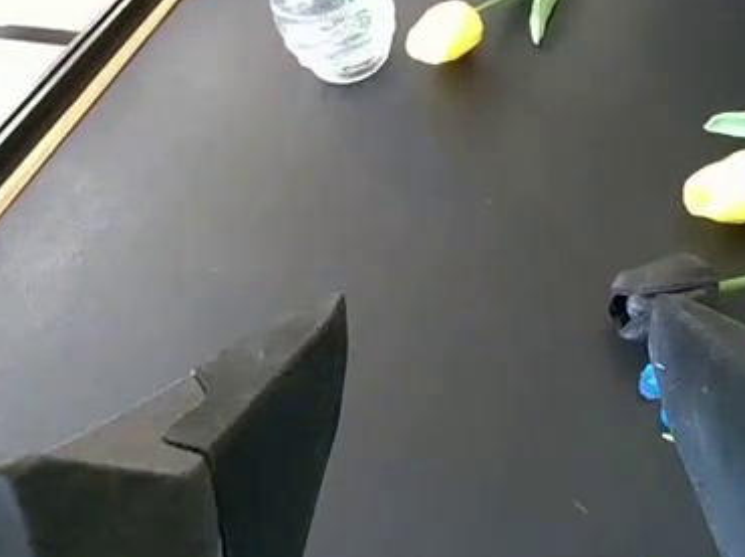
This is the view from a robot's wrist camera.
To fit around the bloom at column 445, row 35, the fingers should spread 5 cm.
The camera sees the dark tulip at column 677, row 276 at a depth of 26 cm.
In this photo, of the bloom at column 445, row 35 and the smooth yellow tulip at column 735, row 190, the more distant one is the bloom.
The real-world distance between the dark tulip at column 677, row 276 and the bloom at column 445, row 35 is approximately 21 cm.
